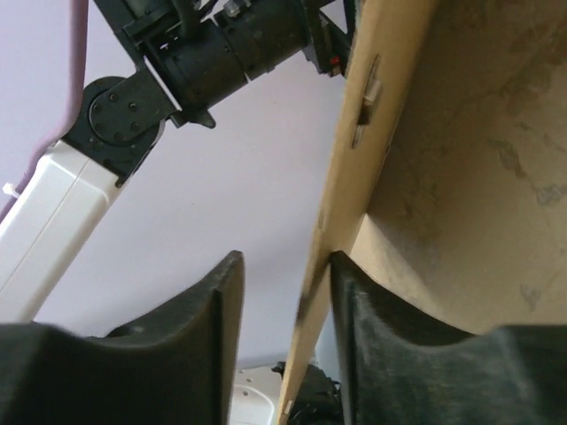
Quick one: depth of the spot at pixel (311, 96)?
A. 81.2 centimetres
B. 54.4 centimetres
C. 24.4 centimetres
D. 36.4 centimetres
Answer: B
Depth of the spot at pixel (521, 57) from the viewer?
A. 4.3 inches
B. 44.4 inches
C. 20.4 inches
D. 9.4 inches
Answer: D
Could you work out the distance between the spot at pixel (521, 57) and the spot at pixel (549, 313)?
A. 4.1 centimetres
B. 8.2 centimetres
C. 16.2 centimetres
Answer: C
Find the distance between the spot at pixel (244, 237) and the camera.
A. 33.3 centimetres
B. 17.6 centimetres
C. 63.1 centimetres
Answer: C
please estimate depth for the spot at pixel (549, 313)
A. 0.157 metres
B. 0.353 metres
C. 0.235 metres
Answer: C
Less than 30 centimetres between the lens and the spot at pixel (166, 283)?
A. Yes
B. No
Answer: B
